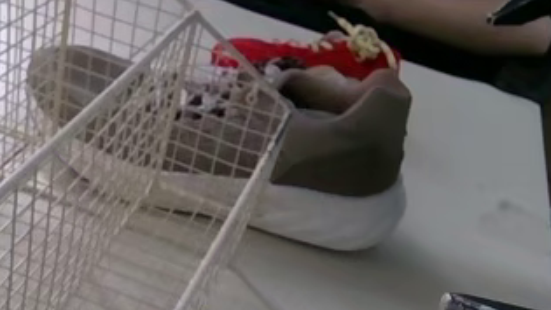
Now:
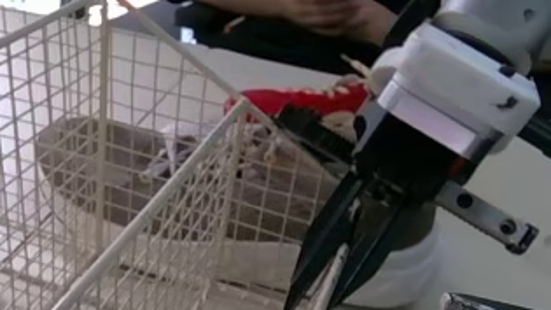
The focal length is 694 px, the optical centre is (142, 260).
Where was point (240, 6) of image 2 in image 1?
out of view
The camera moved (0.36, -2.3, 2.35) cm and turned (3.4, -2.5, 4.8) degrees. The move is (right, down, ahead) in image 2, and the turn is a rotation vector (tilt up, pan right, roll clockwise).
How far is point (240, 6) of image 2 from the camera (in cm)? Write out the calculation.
In image 1: out of view, so can't triangulate
Depth by eye ≈ 110.9 cm
